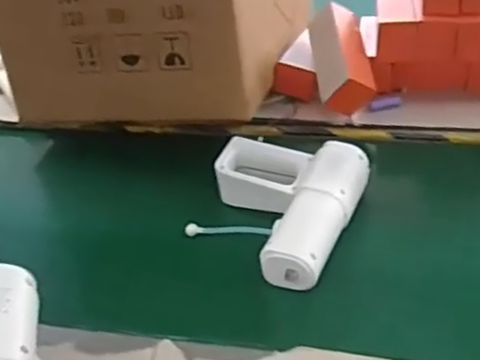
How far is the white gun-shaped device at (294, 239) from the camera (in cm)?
79.1
